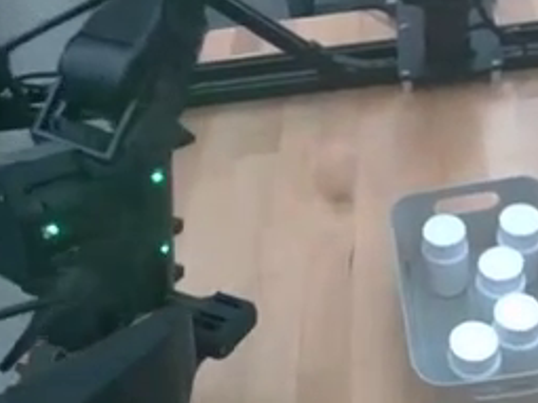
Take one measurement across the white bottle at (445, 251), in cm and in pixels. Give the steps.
Physical size ~ 7.5 cm
Edge pixels: (441, 216), (451, 296)
Size in pixels = sqrt((451 - 441)**2 + (296 - 216)**2) = 81 px
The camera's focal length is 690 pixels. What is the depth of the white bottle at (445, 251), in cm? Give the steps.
Distance = focal length * physical size / size in pixels = 690 * 7.5 / 81 = 63.9 cm
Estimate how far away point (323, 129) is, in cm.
82.5
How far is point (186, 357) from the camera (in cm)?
10.7
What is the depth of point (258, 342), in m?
0.63
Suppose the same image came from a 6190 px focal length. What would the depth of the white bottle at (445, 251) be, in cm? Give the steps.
Distance = focal length * physical size / size in pixels = 6190 * 7.5 / 81 = 573.1 cm
